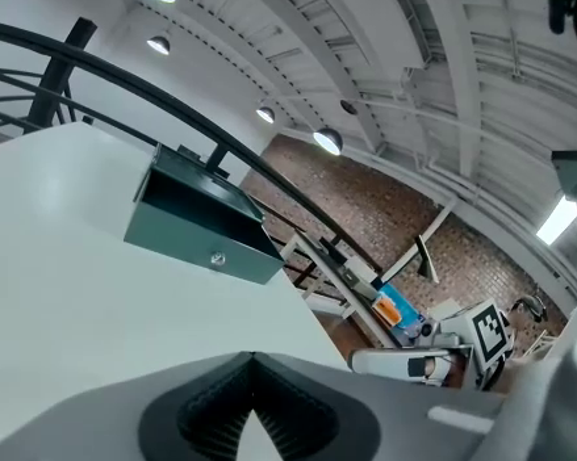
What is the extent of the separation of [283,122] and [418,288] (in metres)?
5.23

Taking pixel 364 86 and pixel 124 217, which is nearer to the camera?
pixel 124 217

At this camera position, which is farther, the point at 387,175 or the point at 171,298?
the point at 387,175

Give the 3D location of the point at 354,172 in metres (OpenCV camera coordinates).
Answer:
(1.350, -1.184, 4.041)

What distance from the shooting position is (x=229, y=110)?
453.8cm

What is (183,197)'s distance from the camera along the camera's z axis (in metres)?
0.34

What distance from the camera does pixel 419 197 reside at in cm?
324.6

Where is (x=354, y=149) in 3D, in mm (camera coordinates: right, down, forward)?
(1378, -1686, 4032)

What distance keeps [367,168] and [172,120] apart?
420.3 centimetres

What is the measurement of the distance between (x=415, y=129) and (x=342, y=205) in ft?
5.96

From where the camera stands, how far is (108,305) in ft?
0.36

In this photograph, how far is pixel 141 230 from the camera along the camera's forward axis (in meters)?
0.18

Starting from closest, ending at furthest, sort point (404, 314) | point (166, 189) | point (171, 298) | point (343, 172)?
point (171, 298) < point (166, 189) < point (404, 314) < point (343, 172)

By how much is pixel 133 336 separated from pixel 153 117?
490.0cm

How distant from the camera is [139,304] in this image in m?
0.14

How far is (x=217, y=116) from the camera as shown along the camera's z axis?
174.27 inches

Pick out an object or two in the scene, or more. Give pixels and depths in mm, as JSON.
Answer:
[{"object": "box", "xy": [199, 229], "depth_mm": 212}]

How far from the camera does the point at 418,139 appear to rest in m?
2.85
